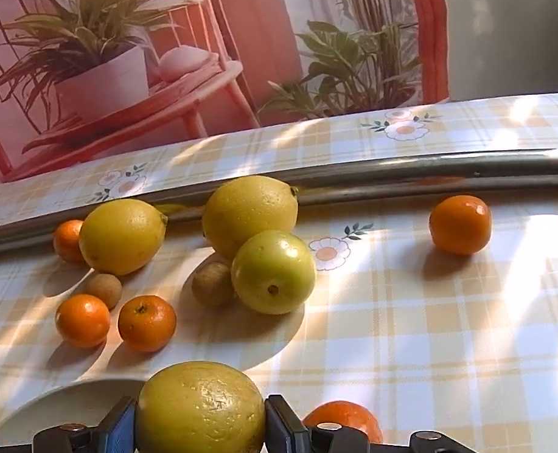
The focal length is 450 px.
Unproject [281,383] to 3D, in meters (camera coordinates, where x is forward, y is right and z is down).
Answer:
(0.229, 0.003, 0.082)

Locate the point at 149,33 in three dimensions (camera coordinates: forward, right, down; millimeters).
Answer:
(623, -181, -297)

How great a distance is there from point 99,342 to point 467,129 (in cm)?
34.3

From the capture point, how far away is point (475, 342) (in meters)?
0.220

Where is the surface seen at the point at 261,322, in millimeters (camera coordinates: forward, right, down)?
(263, -10, 56)

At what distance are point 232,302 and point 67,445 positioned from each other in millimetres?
203

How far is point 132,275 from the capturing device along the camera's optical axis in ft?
1.059

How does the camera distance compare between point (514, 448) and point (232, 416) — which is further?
point (514, 448)

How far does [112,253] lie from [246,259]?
106mm

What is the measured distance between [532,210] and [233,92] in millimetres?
569

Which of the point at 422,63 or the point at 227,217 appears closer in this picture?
the point at 227,217

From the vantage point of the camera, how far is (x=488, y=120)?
0.382m

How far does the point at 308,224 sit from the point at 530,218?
0.158 metres

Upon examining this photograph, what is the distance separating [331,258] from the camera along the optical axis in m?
0.290

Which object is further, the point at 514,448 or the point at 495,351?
the point at 495,351

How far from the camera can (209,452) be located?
0.354 ft

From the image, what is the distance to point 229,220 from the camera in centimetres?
27.3

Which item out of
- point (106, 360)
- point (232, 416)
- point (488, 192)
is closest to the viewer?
point (232, 416)

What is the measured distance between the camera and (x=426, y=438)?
0.285ft

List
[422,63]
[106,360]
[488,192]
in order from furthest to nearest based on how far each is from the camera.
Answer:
1. [422,63]
2. [488,192]
3. [106,360]

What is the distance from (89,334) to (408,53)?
2.751ft

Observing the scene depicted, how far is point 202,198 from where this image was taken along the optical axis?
33.2 centimetres

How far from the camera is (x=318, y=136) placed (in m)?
0.415
